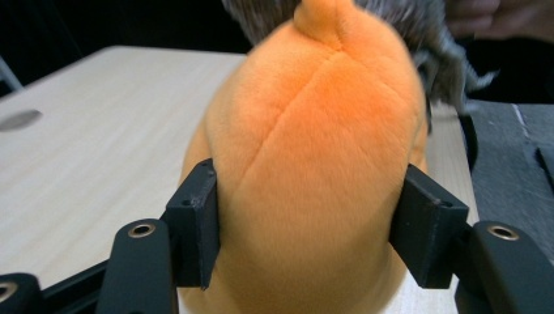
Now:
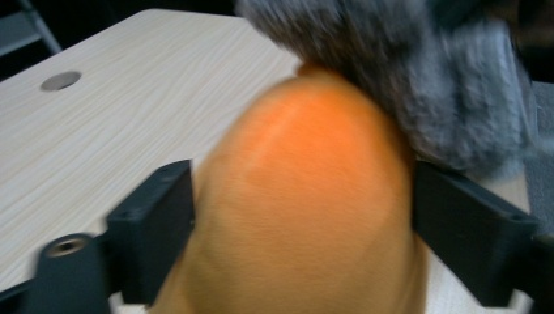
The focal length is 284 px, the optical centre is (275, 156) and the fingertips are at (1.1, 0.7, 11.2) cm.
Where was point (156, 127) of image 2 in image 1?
[121, 161]
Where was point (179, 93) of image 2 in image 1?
[144, 127]
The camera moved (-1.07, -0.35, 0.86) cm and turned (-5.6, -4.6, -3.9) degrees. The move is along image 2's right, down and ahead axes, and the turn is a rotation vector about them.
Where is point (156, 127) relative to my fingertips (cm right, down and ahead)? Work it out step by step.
Same point in image 1: (121, 161)
Lens distortion: small
Without the rotation = (121, 161) rotated by (5.6, 4.6, 3.9) degrees = (150, 124)
Shift in x = 150 - 156 = -6 px, too small to triangulate
Depth by eye ≈ 28.7 cm
Right of the camera = (x - centre x) * depth / focal length = (156 - 275) * 28.7 / 284 = -12.0 cm
Down from the camera = (y - centre y) * depth / focal length = (127 - 156) * 28.7 / 284 = -2.9 cm
From the fingertips = (right, down, depth) - fingertips = (-12.0, -2.9, 28.7) - (1.1, 0.7, 11.2) = (-13.1, -3.6, 17.5) cm
Between the fingers? no
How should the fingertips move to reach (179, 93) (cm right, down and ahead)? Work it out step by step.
Same point in image 1: (144, 127)
Lens distortion: small
Without the rotation = (144, 127) rotated by (5.6, 4.6, 3.9) degrees = (172, 92)
Shift in x = 172 - 179 = -7 px, too small to triangulate
Depth by eye ≈ 32.7 cm
Right of the camera = (x - centre x) * depth / focal length = (179 - 275) * 32.7 / 284 = -11.1 cm
Down from the camera = (y - centre y) * depth / focal length = (93 - 156) * 32.7 / 284 = -7.3 cm
From the fingertips = (right, down, depth) - fingertips = (-11.1, -7.3, 32.7) - (1.1, 0.7, 11.2) = (-12.2, -8.0, 21.5) cm
Between the fingers? no
